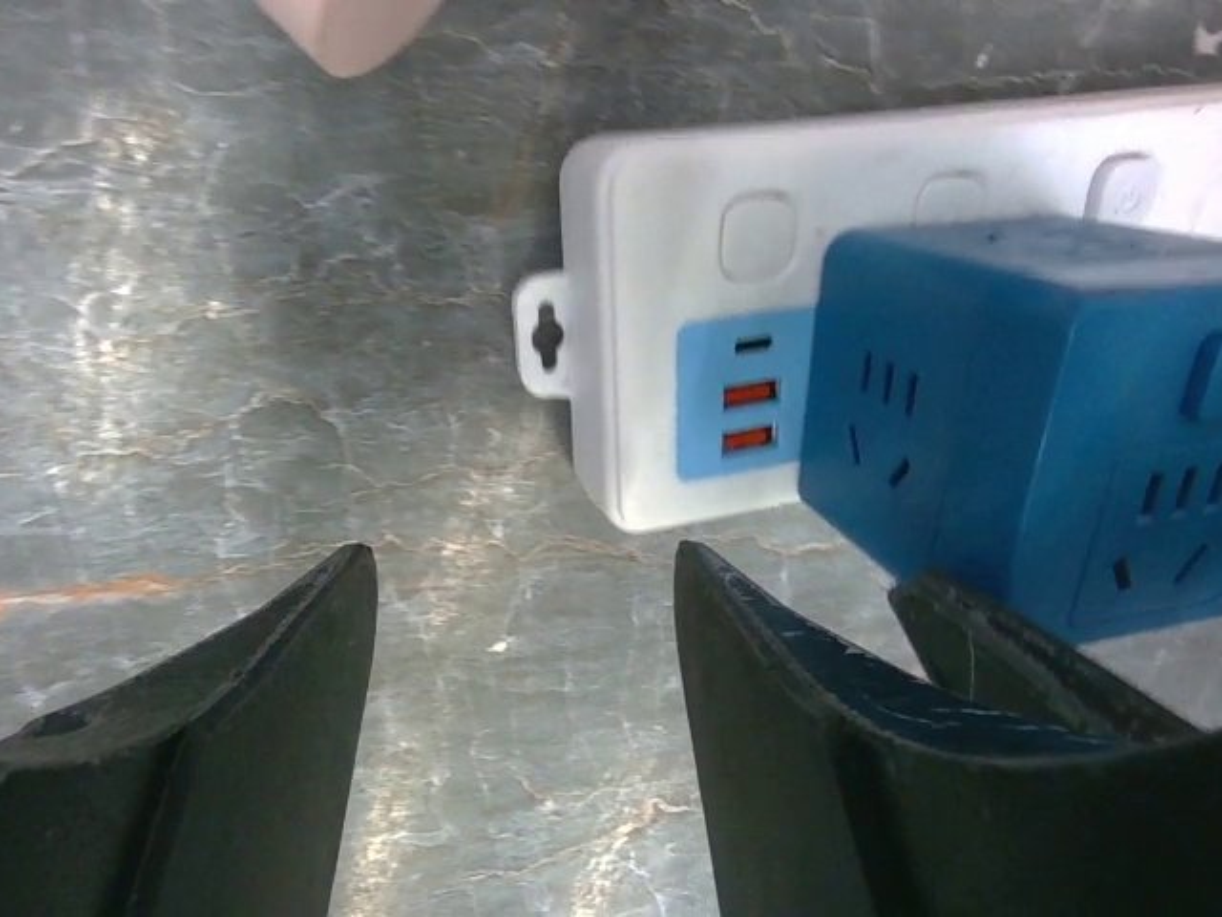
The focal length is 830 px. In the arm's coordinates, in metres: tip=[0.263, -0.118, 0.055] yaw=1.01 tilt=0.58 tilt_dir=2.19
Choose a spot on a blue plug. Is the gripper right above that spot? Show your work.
Blue plug: at (1068, 444)
Where the gripper would land: (474, 473)
Offset right in the picture: about 0.069 m
Offset up in the picture: about 0.031 m
Picture right, in the arm's axes = (cos(yaw), sin(yaw)) = (cos(1.01), sin(1.01)) = (0.532, 0.847)
Picture up, in the arm's axes = (-sin(yaw), cos(yaw)) = (-0.847, 0.532)
Move = offset right * picture right + offset up * picture up = 0.069 * (0.532, 0.847) + 0.031 * (-0.847, 0.532) = (0.010, 0.075) m
Goal = tip + move = (0.263, -0.118) + (0.010, 0.075) = (0.273, -0.043) m
Length of the move = sqrt(0.010^2 + 0.075^2) = 0.076 m
Lined up (within 0.02 m)? 0.076 >= 0.02, so no
